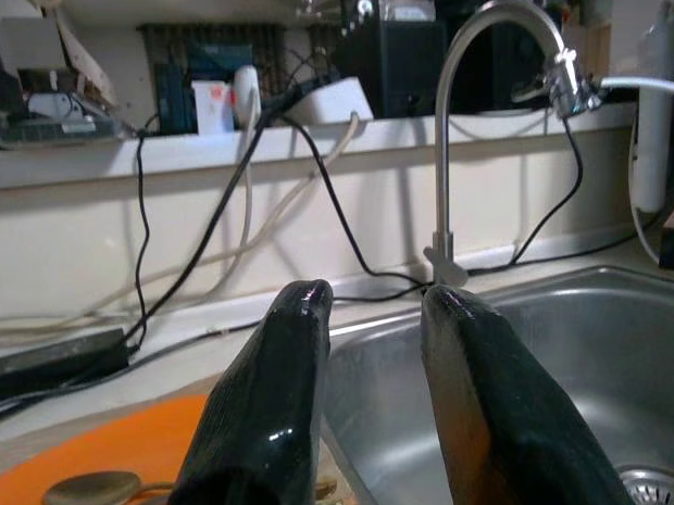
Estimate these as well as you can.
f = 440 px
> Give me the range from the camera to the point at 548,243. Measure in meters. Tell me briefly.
The point at 548,243 is at a depth of 0.695 m.
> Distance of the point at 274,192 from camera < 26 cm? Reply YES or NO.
NO
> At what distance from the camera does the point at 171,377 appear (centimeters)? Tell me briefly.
In camera coordinates, the point at 171,377 has a depth of 45.1 cm.
